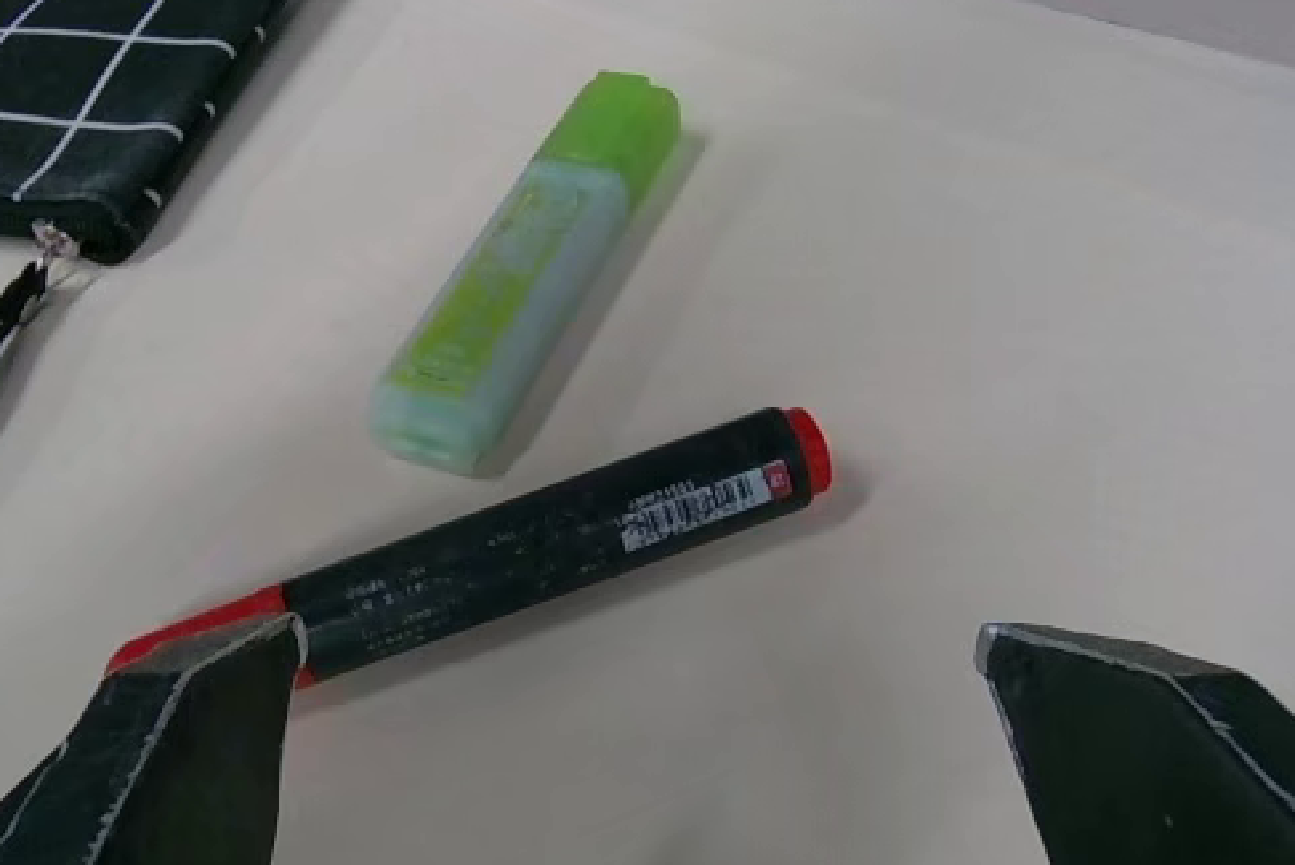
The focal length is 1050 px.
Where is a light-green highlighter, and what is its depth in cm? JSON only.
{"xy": [450, 389], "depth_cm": 19.9}
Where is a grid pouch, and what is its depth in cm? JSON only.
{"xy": [49, 94], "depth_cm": 27.4}
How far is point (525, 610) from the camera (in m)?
0.189
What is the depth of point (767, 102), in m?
0.265
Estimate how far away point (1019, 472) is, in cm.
19.1
